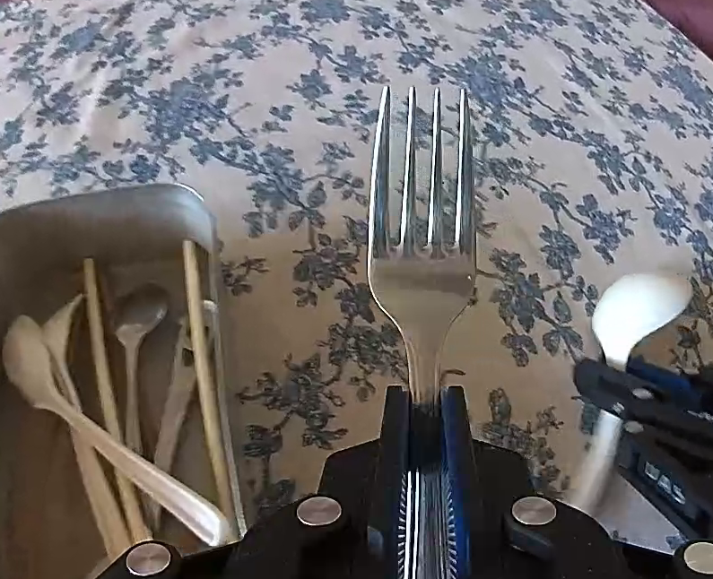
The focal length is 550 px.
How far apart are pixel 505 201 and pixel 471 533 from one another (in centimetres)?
27.4

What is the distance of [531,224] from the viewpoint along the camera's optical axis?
0.314 metres

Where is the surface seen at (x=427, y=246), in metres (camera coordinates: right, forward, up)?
(0.020, 0.155, 0.012)

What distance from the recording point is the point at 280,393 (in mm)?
242

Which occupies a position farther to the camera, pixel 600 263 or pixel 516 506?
pixel 600 263

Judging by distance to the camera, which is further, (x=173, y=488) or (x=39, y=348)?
(x=39, y=348)

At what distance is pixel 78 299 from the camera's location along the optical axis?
0.808 feet

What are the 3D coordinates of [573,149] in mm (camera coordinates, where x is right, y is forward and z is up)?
(154, 363, 100)

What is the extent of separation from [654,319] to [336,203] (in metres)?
0.184

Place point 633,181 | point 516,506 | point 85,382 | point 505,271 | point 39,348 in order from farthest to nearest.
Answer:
point 633,181 → point 505,271 → point 85,382 → point 39,348 → point 516,506

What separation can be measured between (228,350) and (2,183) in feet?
0.680

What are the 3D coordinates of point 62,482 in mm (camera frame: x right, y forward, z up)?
(-131, 207, -84)

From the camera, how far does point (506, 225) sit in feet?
1.022

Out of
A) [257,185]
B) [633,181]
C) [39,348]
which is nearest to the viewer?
[39,348]

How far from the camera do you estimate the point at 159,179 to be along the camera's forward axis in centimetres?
31.7

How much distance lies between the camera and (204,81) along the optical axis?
1.260 feet

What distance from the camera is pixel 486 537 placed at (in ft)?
0.250

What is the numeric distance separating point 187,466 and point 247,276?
0.103 metres

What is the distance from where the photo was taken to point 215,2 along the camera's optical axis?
46.9cm

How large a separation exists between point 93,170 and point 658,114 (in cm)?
44.4

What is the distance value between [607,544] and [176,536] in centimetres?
18.2

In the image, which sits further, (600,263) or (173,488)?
(600,263)

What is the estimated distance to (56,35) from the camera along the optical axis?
1.408 ft
